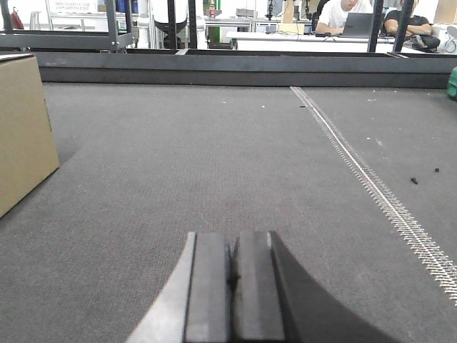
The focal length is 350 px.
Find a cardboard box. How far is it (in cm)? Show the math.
Position in the image: (21, 128)
Opposite edges: (29, 54), (29, 191)
Size in pixels = 191 - 54 = 137 px
Actual size ≈ 16.4 cm
Depth = focal length · actual size / size in pixels = 350 · 16.4 / 137 = 41.9 cm
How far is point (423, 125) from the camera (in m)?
0.685
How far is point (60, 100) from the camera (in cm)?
83.7
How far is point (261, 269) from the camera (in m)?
0.093
